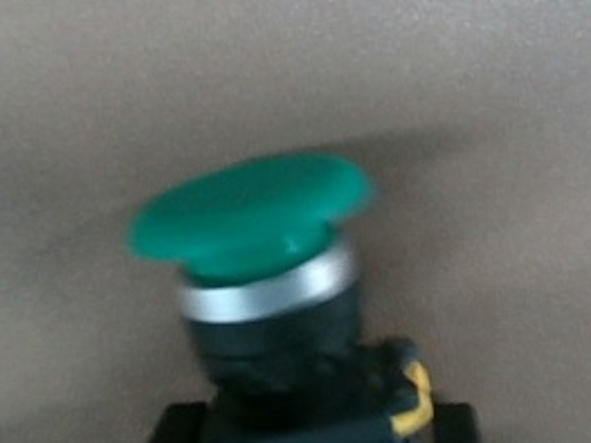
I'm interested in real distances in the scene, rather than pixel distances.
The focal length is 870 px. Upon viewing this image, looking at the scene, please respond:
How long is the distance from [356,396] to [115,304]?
51 millimetres

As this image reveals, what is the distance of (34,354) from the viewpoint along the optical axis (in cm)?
17.0

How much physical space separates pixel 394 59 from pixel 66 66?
0.191ft

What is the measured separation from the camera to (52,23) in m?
0.155

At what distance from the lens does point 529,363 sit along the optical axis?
162 millimetres

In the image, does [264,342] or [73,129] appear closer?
[264,342]

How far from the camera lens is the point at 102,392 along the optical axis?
0.171m

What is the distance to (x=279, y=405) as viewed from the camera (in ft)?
0.461

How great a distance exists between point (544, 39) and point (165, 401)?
0.097 m

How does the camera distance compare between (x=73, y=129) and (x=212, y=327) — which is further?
(x=73, y=129)

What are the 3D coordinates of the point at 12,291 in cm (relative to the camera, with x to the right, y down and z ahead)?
(-5.2, 1.2, 16.8)

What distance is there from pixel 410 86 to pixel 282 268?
0.041m

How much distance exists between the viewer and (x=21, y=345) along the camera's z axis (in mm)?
170

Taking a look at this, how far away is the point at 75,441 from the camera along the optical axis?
0.569ft

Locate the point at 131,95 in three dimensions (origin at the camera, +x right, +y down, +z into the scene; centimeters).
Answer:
(-2.9, -2.3, 15.7)

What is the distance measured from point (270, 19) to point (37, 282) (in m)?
0.065

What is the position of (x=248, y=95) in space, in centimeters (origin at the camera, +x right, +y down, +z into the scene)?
(-0.8, -2.3, 15.5)

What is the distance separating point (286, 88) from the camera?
15.4 cm

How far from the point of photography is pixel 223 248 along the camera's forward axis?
13.6 cm

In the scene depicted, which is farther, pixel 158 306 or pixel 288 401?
pixel 158 306
